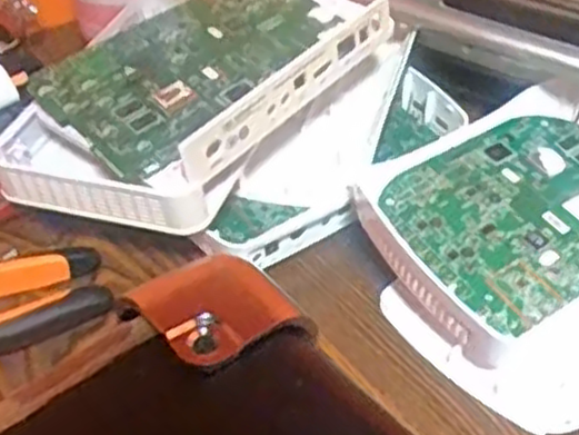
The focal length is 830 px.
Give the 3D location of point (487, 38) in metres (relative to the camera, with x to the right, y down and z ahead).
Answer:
(0.110, -0.100, 0.453)

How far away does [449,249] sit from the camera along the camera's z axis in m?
0.409

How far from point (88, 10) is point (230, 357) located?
1.486 ft

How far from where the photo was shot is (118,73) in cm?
44.3

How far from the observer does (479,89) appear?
21.31 inches

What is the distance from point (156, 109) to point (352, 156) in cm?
10.8

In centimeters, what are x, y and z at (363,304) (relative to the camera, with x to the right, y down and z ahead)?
(3.9, 4.5, 43.0)

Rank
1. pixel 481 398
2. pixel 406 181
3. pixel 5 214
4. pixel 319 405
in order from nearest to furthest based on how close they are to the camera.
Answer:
pixel 319 405, pixel 481 398, pixel 406 181, pixel 5 214

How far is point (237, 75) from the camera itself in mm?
440

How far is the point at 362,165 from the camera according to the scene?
1.462ft

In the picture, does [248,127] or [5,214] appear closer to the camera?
[248,127]

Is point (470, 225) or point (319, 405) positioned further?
point (470, 225)

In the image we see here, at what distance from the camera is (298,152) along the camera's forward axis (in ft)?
1.555

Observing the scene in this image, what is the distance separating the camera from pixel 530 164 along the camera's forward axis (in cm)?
45.0

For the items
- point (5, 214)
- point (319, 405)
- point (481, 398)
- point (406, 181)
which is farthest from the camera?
point (5, 214)

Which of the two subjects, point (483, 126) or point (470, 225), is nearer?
point (470, 225)

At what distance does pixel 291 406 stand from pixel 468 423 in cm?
24.9

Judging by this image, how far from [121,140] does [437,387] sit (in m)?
0.196

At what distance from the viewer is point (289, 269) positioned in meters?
0.443

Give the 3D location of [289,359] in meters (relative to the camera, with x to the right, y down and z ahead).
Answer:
(0.000, 0.026, 0.151)

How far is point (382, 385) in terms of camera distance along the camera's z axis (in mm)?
395

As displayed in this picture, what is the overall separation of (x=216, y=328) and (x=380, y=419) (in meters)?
0.042

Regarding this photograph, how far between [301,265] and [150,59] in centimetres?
13.7
